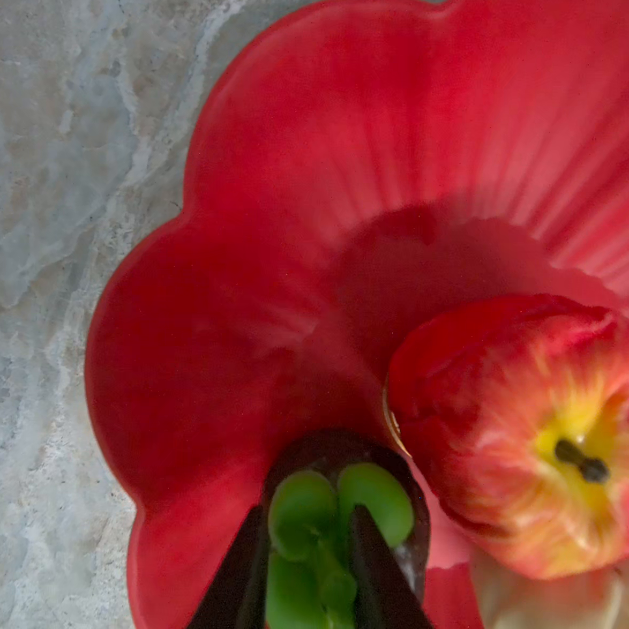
Q: Would a gripper starting at the left edge of the image have less or more risk of hitting the red fruit bowl at pixel (570,141) than one at the right edge?
A: less
Q: To find the red fruit bowl at pixel (570,141) in a copy of this photo rotated 180 degrees, should you look on the left or right?
A: left
